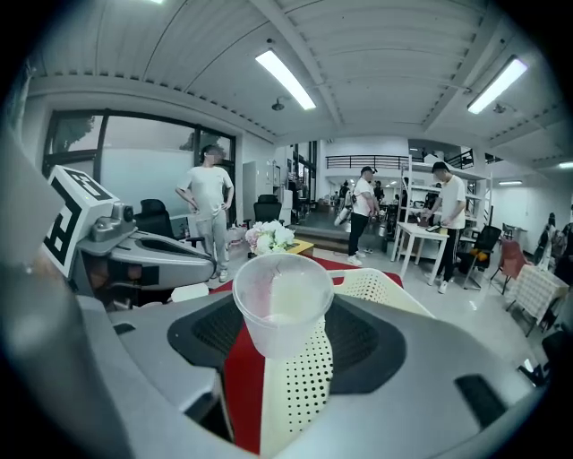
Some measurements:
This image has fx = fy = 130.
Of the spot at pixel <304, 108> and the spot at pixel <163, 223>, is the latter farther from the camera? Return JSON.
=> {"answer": false}
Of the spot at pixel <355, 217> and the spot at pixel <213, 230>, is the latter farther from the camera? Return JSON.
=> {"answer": false}
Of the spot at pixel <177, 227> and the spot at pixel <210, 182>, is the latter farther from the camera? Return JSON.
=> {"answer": false}
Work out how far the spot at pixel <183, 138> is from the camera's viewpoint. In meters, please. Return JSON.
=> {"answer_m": 1.88}
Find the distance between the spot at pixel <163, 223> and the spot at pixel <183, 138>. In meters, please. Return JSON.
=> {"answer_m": 1.85}
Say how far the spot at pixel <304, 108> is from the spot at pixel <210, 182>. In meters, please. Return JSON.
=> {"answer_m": 1.77}
